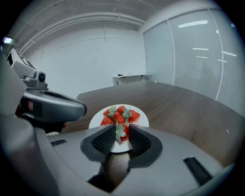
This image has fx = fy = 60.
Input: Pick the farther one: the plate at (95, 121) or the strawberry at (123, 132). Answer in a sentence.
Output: Ranking the plate at (95, 121) and the strawberry at (123, 132) by depth, the farther comes out as the plate.
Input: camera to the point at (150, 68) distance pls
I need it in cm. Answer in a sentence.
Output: The z-distance from the camera to the point at (150, 68) is 172.2 centimeters.
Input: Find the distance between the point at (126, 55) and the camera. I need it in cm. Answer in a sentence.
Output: The point at (126, 55) has a depth from the camera of 173.2 centimeters.
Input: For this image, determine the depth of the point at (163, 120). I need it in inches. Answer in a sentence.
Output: Measured from the camera, the point at (163, 120) is 5.5 inches away.
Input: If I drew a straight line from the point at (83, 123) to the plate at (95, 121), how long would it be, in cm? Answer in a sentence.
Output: The estimated distance from the plate at (95, 121) to the point at (83, 123) is 5.5 centimeters.
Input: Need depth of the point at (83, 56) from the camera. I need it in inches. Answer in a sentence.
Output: The point at (83, 56) has a depth from the camera of 54.8 inches.
